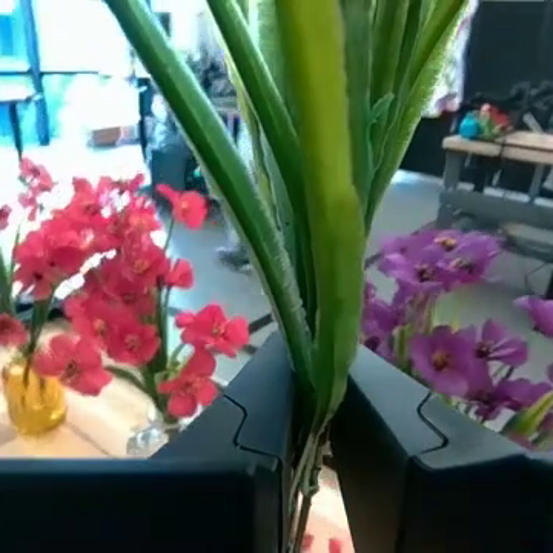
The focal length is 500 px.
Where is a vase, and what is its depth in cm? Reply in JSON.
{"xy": [33, 392], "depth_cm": 55.5}
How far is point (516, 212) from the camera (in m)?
2.701
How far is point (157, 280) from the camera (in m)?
0.328
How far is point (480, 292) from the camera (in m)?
2.850
